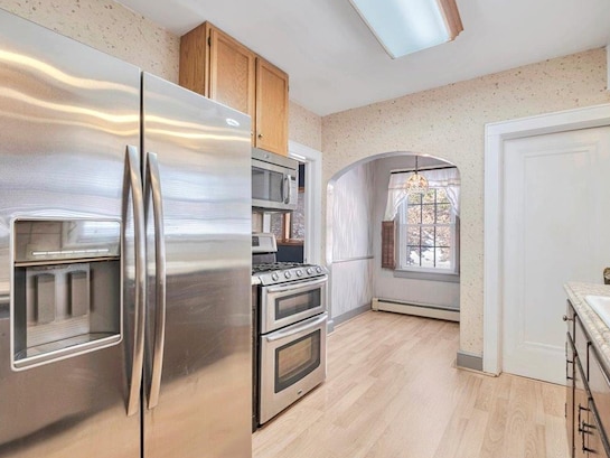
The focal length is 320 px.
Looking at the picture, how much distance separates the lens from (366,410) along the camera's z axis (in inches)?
86.6

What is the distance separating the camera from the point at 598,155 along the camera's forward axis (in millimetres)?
2401

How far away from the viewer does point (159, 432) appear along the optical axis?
4.07 feet

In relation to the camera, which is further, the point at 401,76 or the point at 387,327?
the point at 387,327

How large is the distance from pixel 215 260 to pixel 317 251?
2.30 metres

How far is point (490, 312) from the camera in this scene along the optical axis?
8.82 feet

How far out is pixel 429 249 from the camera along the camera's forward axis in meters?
4.82

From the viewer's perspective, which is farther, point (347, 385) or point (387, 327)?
point (387, 327)

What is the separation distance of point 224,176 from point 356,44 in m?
1.54

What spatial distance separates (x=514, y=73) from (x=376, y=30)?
143 cm

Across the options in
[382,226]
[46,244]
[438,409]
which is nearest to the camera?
[46,244]

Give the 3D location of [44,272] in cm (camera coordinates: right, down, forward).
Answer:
(-82, 14, 104)

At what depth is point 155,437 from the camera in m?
1.23

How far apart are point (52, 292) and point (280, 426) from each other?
5.15 ft

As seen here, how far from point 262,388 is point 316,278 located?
839 mm

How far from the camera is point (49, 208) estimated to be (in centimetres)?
98

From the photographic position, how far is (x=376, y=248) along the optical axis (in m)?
5.17

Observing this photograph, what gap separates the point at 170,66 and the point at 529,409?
11.1ft

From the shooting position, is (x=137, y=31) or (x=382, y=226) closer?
(x=137, y=31)

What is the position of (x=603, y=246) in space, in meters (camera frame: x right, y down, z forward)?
(2.26, 0.14, 2.38)

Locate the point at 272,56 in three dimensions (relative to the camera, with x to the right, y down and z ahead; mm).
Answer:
(-246, -1327, 2509)

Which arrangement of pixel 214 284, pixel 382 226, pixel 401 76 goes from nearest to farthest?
pixel 214 284 < pixel 401 76 < pixel 382 226

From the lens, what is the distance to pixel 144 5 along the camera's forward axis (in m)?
1.94
